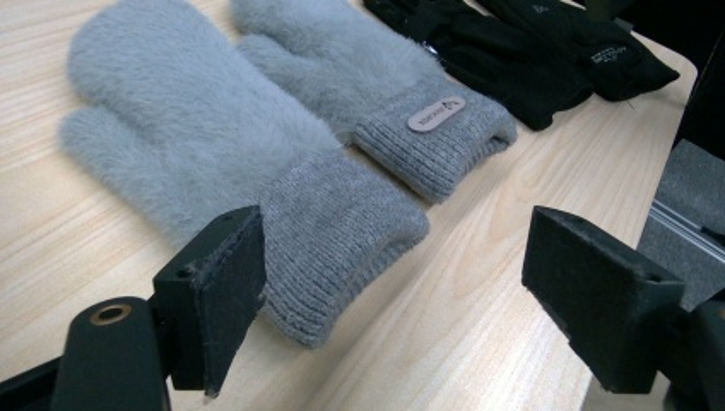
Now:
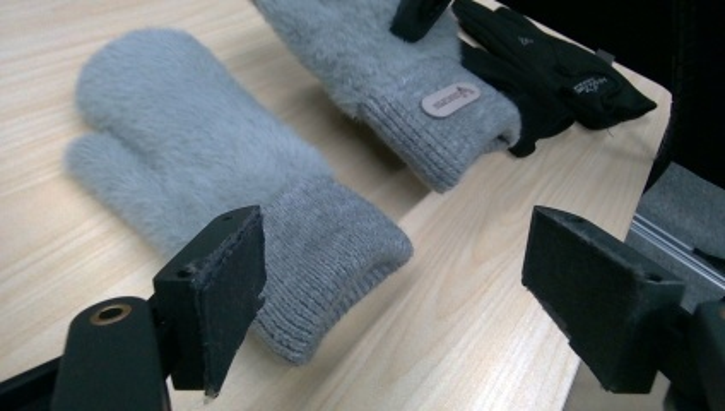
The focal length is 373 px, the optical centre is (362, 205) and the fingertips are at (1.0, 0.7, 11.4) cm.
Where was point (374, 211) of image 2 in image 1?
[388, 185]
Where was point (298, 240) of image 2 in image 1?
[308, 217]
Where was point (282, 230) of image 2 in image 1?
[291, 206]
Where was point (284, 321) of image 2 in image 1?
[296, 302]
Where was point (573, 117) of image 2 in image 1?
[591, 89]
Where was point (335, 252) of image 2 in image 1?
[349, 229]
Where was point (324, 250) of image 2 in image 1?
[336, 227]
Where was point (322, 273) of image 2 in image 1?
[335, 251]
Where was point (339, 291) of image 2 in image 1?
[354, 271]
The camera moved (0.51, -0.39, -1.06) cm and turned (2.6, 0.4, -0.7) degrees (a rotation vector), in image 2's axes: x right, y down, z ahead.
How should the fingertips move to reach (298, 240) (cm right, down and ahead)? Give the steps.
Match in image 1: (308, 217)
Lens distortion: small
With the camera's turn undone = (308, 217) rotated by (-2.6, -0.4, 0.7) degrees = (305, 233)
Disparity in x = 305 − 298 = 7 px, too small to triangulate
Depth ≈ 16.1 cm
Right of the camera = (x − centre x) × depth ÷ focal length = (298 − 362) × 16.1 ÷ 373 = -2.8 cm
Down from the camera = (y − centre y) × depth ÷ focal length = (240 − 205) × 16.1 ÷ 373 = 1.5 cm
Offset = (right, down, depth) − fingertips = (-2.8, 1.5, 16.1) − (1.0, 0.7, 11.4) = (-3.8, 0.8, 4.7) cm
Between the fingers? no
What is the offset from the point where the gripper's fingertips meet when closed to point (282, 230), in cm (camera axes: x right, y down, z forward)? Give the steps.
Match in image 1: (291, 206)
Lens distortion: small
With the camera's turn undone = (291, 206) rotated by (-2.6, -0.4, 0.7) degrees = (288, 222)
Disparity in y = 222 − 230 = -8 px, too small to triangulate
Depth ≈ 16.4 cm
Right of the camera = (x − centre x) × depth ÷ focal length = (282 − 362) × 16.4 ÷ 373 = -3.5 cm
Down from the camera = (y − centre y) × depth ÷ focal length = (230 − 205) × 16.4 ÷ 373 = 1.1 cm
Offset = (right, down, depth) − fingertips = (-3.5, 1.1, 16.4) − (1.0, 0.7, 11.4) = (-4.5, 0.4, 5.0) cm
Between the fingers? no
